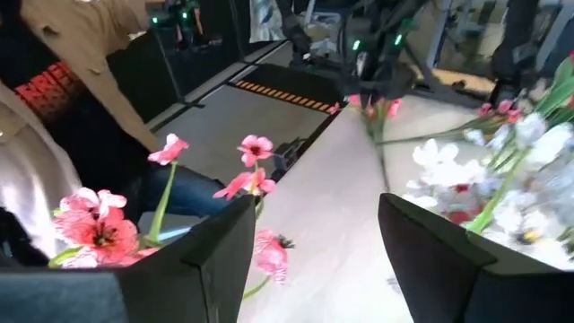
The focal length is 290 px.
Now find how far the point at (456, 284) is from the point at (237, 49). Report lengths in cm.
304.8 cm

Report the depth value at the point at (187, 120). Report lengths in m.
2.252 m

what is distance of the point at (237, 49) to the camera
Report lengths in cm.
284.9 cm

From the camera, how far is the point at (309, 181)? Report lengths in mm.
625 mm

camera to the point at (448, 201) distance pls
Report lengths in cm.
49.3 cm

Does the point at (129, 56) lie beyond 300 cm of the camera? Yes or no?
no

